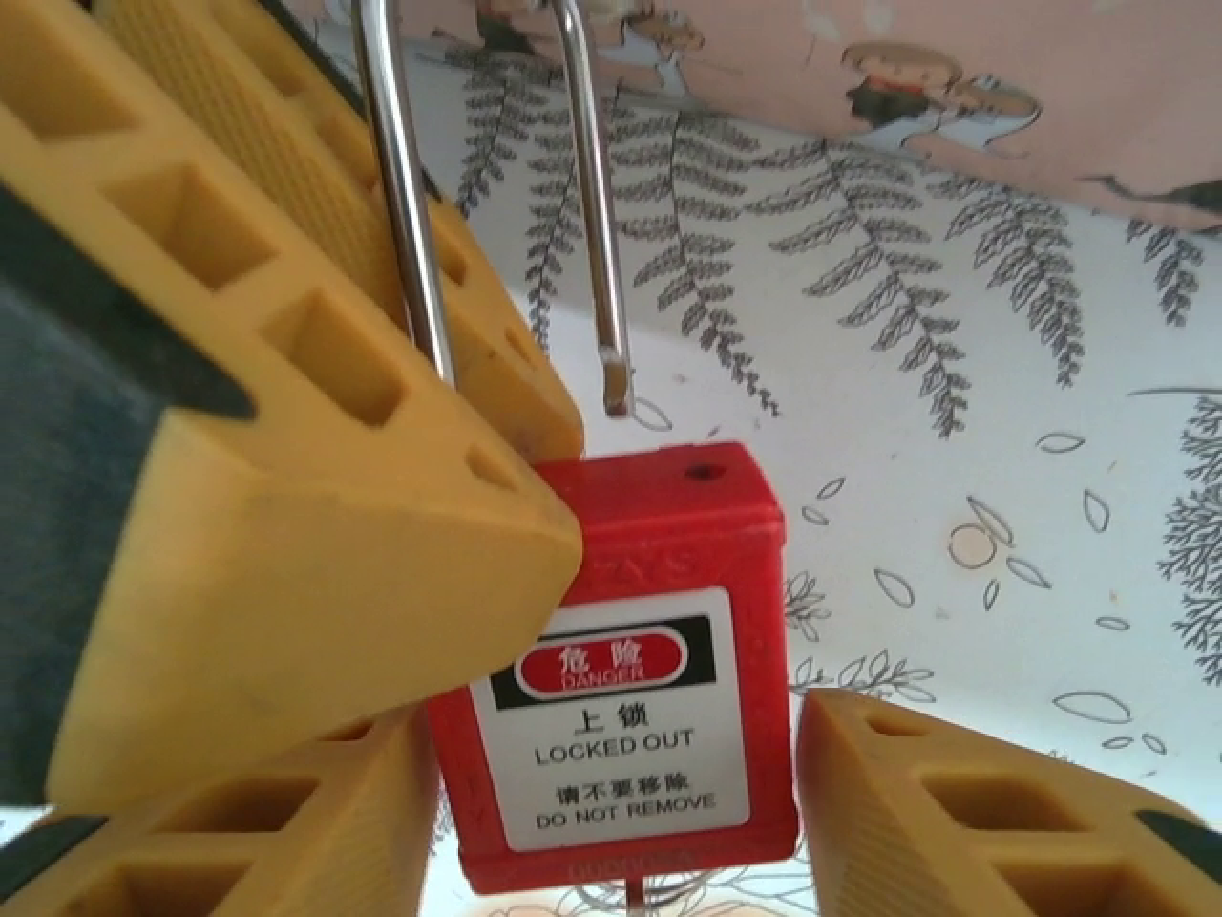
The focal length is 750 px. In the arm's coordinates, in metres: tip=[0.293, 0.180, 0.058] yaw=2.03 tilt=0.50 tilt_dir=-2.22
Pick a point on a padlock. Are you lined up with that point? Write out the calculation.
Padlock: pixel (621, 709)
Spot straight below the gripper: (617, 731)
Error right in the picture ≈ 0.004 m
Error up in the picture ≈ 0.009 m
Picture right, in the arm's axes = (cos(yaw), sin(yaw)) = (cos(2.03), sin(2.03)) = (-0.443, 0.896)
Picture up, in the arm's axes = (-sin(yaw), cos(yaw)) = (-0.896, -0.443)
Move = error right · picture right + error up · picture up = 0.004 · (-0.443, 0.896) + 0.009 · (-0.896, -0.443) = (-0.010, 0.000) m
Goal = tip + move = (0.293, 0.180) + (-0.010, 0.000) = (0.283, 0.180) m
Length of the move = √((-0.010)² + 0.000²) = 0.010 m
Lined up (within 0.02 m)? 0.010 < 0.02, so yes
